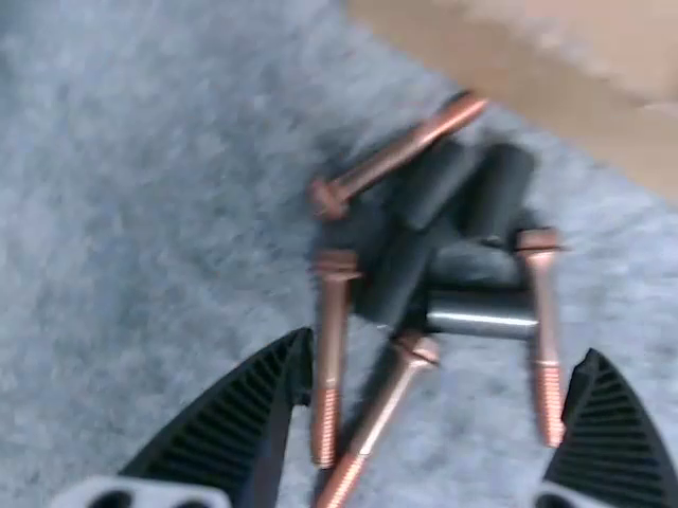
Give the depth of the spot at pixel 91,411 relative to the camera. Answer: About 171 mm
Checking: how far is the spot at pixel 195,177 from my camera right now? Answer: About 181 mm
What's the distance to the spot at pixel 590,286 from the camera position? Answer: About 170 mm
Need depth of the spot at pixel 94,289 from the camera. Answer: About 176 mm
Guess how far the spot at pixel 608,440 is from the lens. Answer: About 88 mm
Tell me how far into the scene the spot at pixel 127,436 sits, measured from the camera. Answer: About 169 mm
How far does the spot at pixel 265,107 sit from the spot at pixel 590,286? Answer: About 136 mm
